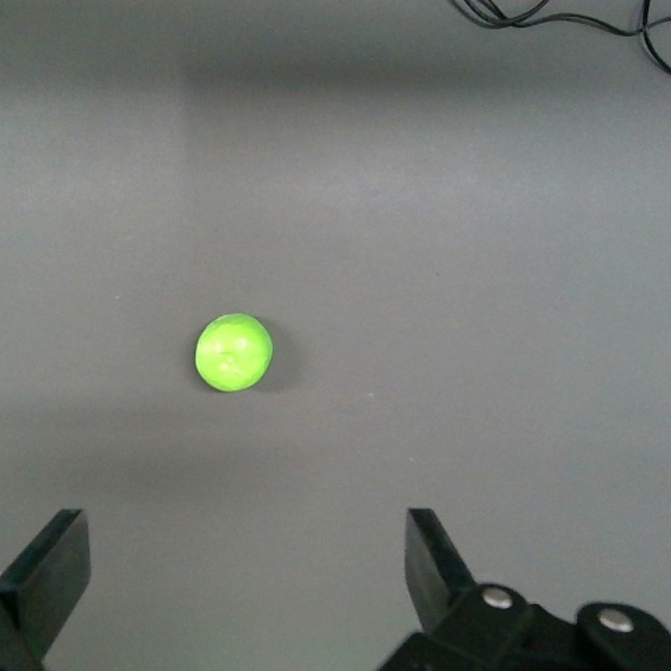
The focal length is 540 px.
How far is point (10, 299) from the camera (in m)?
0.582
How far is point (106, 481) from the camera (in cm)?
61.4
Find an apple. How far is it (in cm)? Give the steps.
Pixel: (235, 352)
Endpoints: (234, 313), (234, 392)
Size in the image = 392 - 313 = 79 px
True size ≈ 7.7 cm
Depth = focal length × true size / size in the image = 540 × 7.7 / 79 = 52.6 cm
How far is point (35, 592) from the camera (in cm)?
11.9
